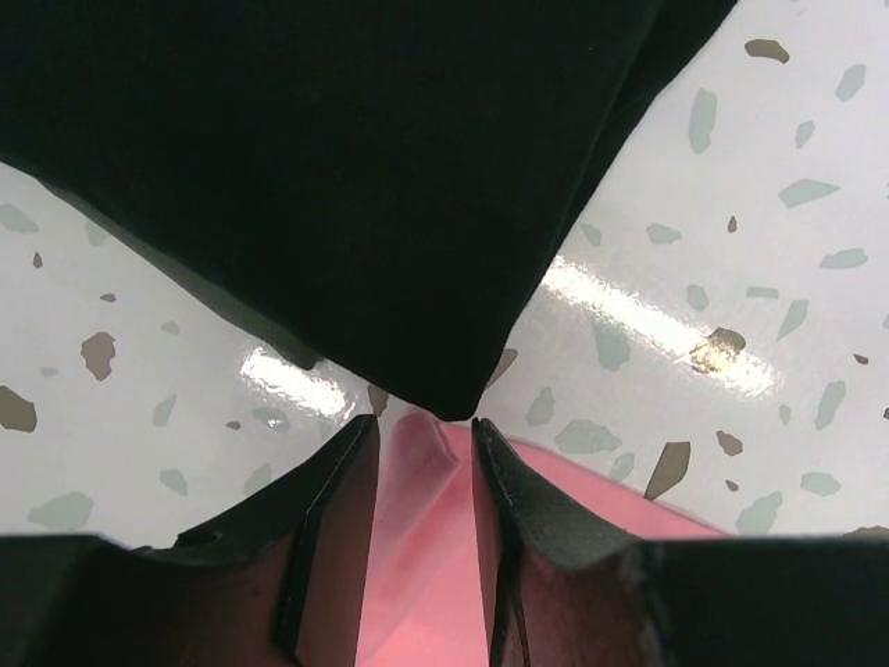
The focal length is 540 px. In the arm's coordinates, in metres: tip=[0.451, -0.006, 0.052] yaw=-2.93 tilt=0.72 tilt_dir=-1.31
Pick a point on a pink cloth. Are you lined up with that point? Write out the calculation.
Pink cloth: pixel (421, 619)
Where the gripper would land if lowered straight down: (424, 424)
Gap right in the picture ≈ -0.005 m
Gap up in the picture ≈ -0.086 m
Picture right, in the arm's axes = (cos(yaw), sin(yaw)) = (cos(-2.93), sin(-2.93)) = (-0.978, -0.210)
Picture up, in the arm's axes = (-sin(yaw), cos(yaw)) = (0.210, -0.978)
Move = gap right × picture right + gap up × picture up = -0.005 × (-0.978, -0.210) + (-0.086) × (0.210, -0.978) = (-0.013, 0.085) m
New position = tip + move = (0.451, -0.006) + (-0.013, 0.085) = (0.438, 0.079) m
Length of the move = √((-0.013)² + 0.085²) = 0.086 m
Lined up (within 0.02 m)? 0.086 ≥ 0.02, so no
